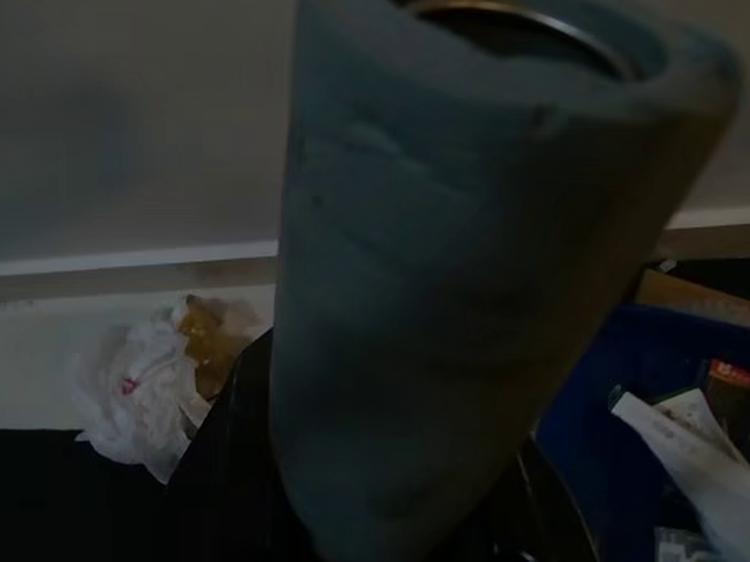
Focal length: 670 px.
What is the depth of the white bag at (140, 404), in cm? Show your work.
Real size ≈ 10.6 cm
Endpoints: (84, 422), (195, 388)
Size in the image = sqrt((195 - 84)^2 + (422 - 388)^2) = 116 px
Distance from the camera = focal length * real size / size in the image = 670 * 10.6 / 116 = 61.2 cm
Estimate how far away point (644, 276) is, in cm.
58.0
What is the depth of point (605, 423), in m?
0.546
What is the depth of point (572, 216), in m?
0.049
